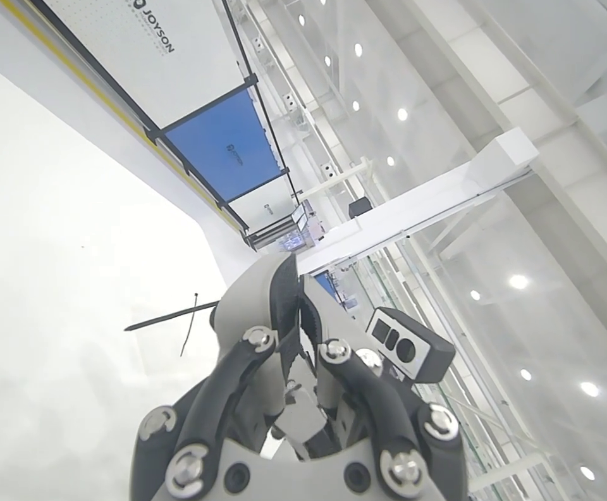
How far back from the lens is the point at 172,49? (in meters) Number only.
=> 1.474
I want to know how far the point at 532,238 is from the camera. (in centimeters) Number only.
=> 307.3
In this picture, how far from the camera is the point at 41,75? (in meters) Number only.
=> 1.141
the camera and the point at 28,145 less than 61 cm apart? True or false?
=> True
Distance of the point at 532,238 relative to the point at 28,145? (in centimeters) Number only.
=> 386.7
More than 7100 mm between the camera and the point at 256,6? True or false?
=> False
